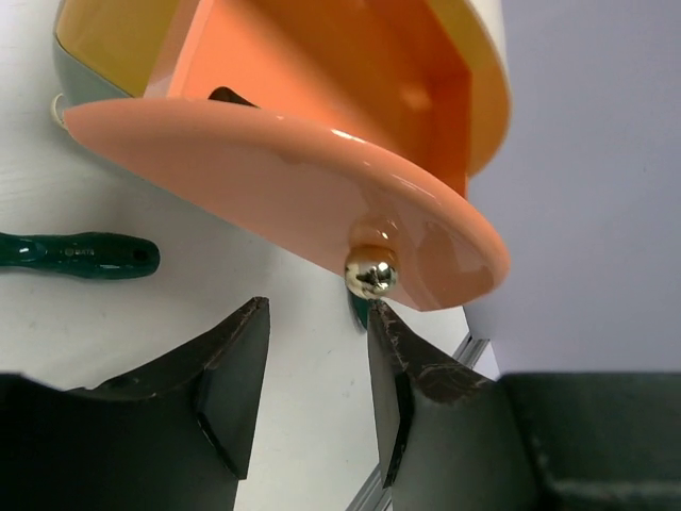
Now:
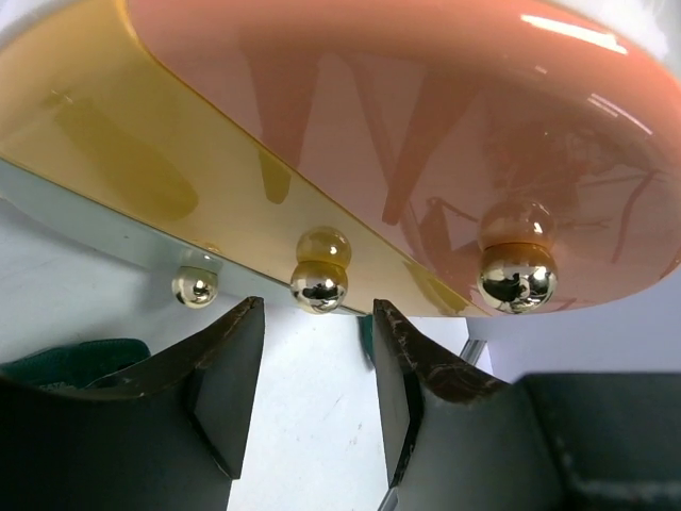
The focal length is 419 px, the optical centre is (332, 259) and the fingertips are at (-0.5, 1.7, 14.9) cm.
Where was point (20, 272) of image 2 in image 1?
[67, 182]
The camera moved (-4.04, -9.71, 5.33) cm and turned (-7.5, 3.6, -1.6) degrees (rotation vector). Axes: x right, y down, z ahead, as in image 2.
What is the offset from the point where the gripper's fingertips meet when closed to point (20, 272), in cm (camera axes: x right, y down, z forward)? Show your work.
Same point in image 1: (67, 182)
Lens distortion: small
With the camera's turn undone = (67, 182) rotated by (7.5, -3.6, 1.6) degrees = (21, 110)
Shift in y = 110 − 272 = -162 px
Pixels from centre = 110 − 259 = -149 px
Depth = (focal length × move down − pixels from centre × move ahead) / shift = (419 × (-9.71) − (-149) × 5.33) / (-162) = (-4068.49 − (-794.17)) / (-162) = -3274.32 / (-162) = 20.2 cm
Right of the camera ≈ -15.2 cm
Down from the camera ≈ 0.6 cm
From the fingertips = (right, down, depth) − fingertips = (-15.2, 0.6, 20.2) − (-0.5, 1.7, 14.9) = (-14.7, -1.1, 5.3) cm
Between the fingers? no
